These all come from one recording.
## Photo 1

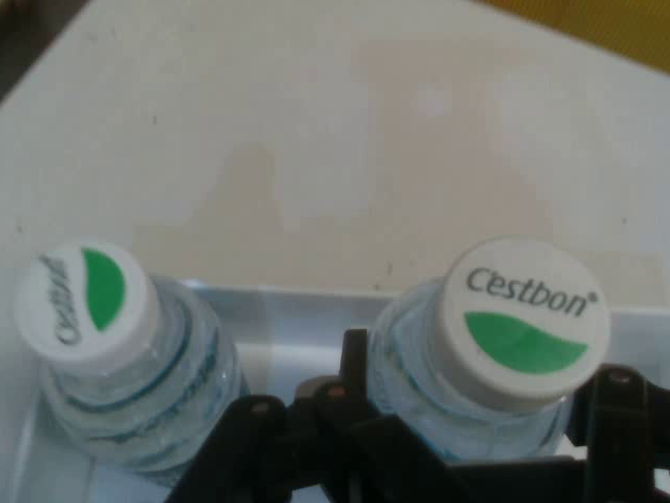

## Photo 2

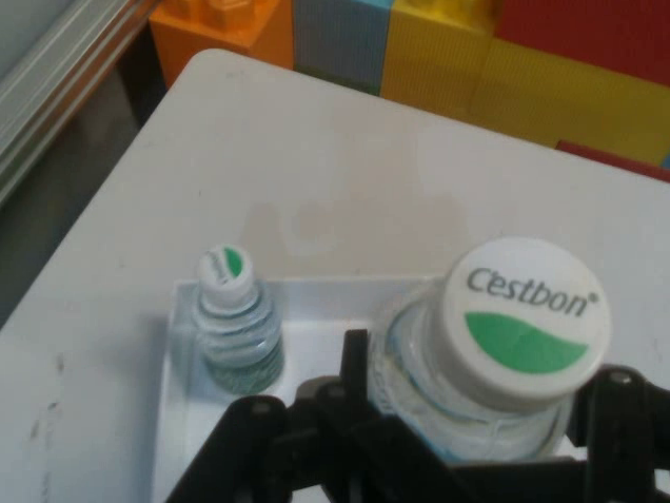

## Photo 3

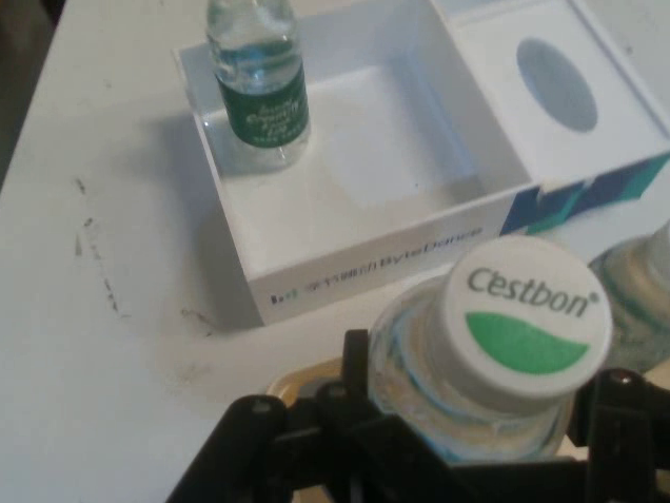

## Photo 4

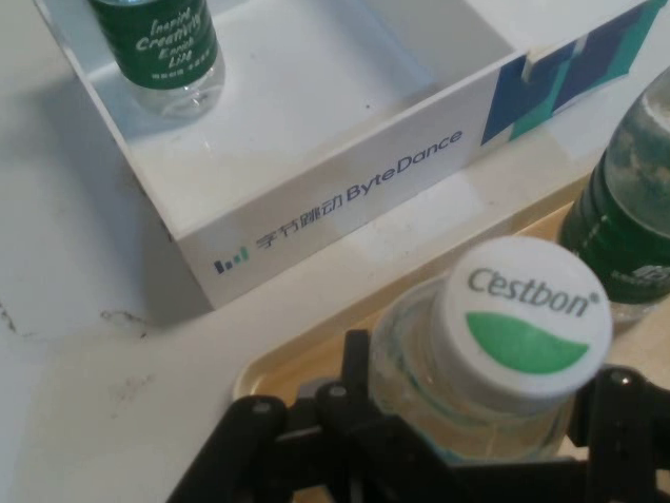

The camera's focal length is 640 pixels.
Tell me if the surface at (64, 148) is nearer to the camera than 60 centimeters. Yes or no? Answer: yes
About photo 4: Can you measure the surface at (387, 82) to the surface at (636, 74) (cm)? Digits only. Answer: 16.1
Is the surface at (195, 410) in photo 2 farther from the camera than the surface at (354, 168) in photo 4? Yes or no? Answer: yes
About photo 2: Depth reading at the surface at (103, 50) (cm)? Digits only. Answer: 76.8
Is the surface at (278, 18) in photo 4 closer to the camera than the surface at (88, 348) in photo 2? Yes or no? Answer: yes
